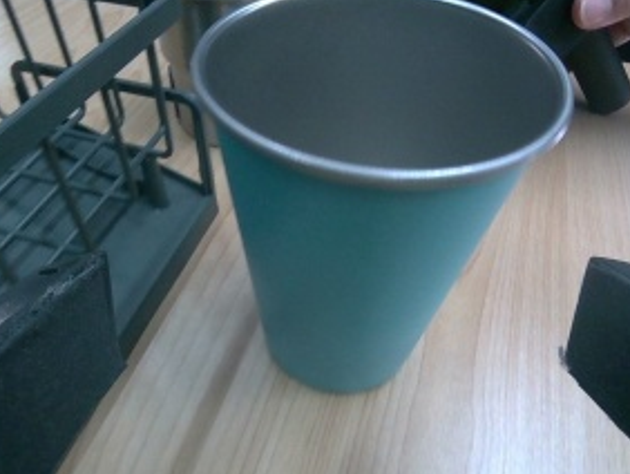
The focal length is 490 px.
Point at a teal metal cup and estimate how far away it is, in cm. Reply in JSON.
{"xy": [387, 99], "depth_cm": 15.0}
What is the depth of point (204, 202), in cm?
22.3
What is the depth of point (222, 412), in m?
0.174
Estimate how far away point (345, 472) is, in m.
0.161
